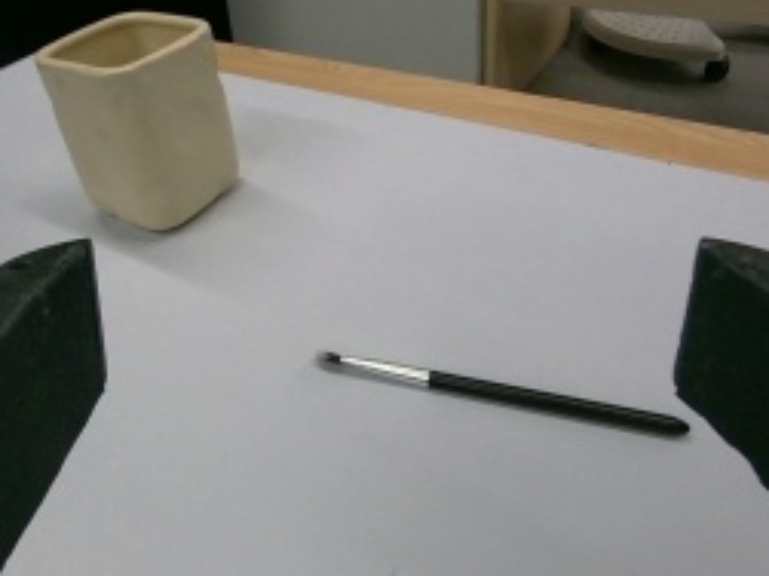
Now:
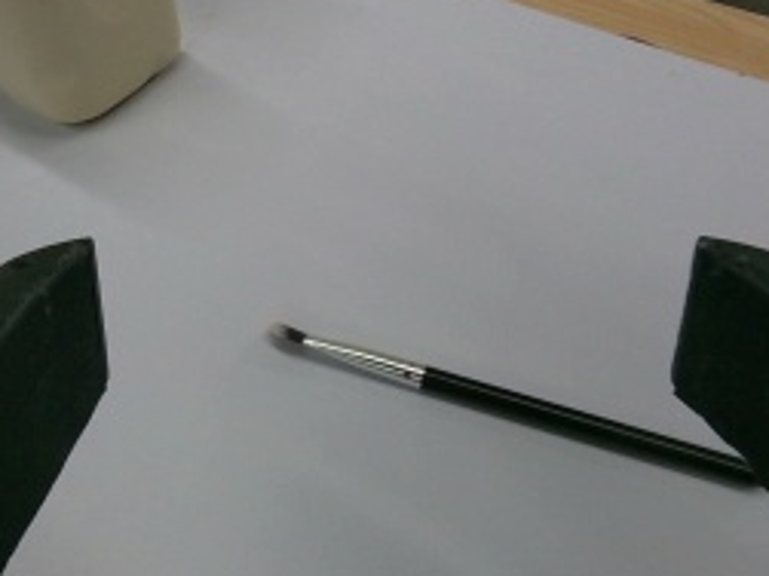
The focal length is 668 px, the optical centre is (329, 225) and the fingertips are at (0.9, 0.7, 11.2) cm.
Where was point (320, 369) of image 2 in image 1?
[355, 379]
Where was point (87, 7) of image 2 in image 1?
[177, 145]
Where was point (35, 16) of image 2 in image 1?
[142, 152]
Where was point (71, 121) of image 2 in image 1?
[160, 228]
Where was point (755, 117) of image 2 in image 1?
[682, 192]
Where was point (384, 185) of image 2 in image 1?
[400, 256]
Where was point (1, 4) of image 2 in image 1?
[120, 145]
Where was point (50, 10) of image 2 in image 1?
[153, 147]
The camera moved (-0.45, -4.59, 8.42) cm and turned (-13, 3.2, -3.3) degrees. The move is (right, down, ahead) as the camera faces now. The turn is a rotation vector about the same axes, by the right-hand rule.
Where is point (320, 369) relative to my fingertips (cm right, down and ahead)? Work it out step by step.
Same point in image 1: (355, 379)
Lens distortion: small
With the camera's turn undone = (355, 379) rotated by (13, -3.2, 3.3) degrees = (313, 225)
Parallax in y = 225 - 369 = -144 px
Pixels from centre = 225 - 225 = 0 px
Depth = (focal length × move down - pixels from centre × move ahead) / parallax = (668 × (-4.59) - 0 × 8.42) / (-144) = (-3066.12 - 0) / (-144) = -3066.12 / (-144) = 21.3 cm
Right of the camera = (x - centre x) × depth / focal length = (320 - 329) × 21.3 / 668 = -0.3 cm
Down from the camera = (y - centre y) × depth / focal length = (369 - 225) × 21.3 / 668 = 4.6 cm
Offset = (right, down, depth) - fingertips = (-0.3, 4.6, 21.3) - (0.9, 0.7, 11.2) = (-1.2, 3.9, 10.1) cm
Would closing now pinch that exact spot? no
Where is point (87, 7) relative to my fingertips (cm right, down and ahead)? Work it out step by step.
Same point in image 1: (177, 145)
Lens distortion: small
With the camera's turn undone = (177, 145) rotated by (13, -3.2, 3.3) degrees = (137, -29)
Parallax in x = 137 - 87 = 50 px
Pixels from centre = 137 - 329 = -192 px
Depth = (focal length × move right - pixels from centre × move ahead) / parallax = (668 × (-0.45) - (-192) × 8.42) / 50 = (-300.6 - (-1616.64)) / 50 = 1316.04 / 50 = 26.3 cm
Right of the camera = (x - centre x) × depth / focal length = (87 - 329) × 26.3 / 668 = -9.5 cm
Down from the camera = (y - centre y) × depth / focal length = (7 - 225) × 26.3 / 668 = -8.6 cm
Offset = (right, down, depth) - fingertips = (-9.5, -8.6, 26.3) - (0.9, 0.7, 11.2) = (-10.4, -9.3, 15.1) cm
Would closing now pinch that exact spot? no
